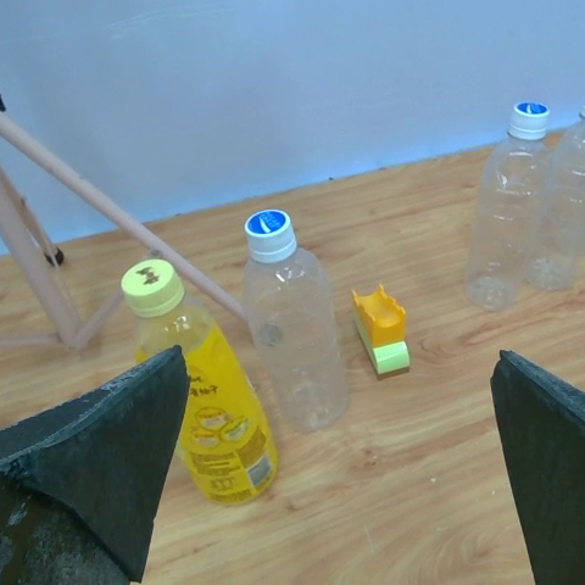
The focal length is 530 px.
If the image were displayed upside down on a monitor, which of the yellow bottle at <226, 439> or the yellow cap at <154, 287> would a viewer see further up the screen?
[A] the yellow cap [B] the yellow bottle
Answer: B
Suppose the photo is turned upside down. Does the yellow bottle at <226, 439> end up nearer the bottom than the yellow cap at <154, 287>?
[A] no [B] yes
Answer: A
